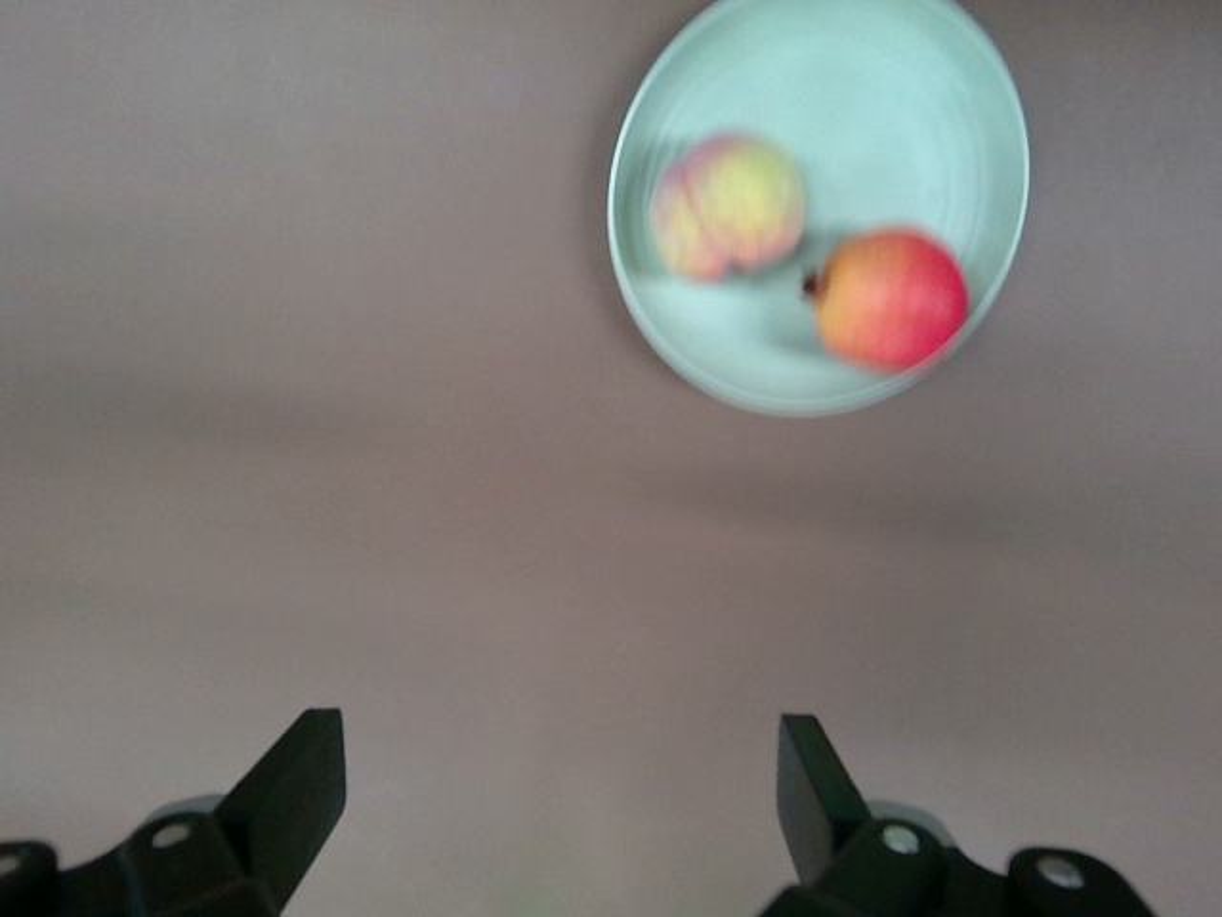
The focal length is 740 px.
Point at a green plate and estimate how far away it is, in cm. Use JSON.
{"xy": [860, 94], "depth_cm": 40.2}
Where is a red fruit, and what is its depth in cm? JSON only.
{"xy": [888, 300], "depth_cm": 36.6}
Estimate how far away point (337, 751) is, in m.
0.146
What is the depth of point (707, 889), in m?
0.587
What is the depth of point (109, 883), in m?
0.099
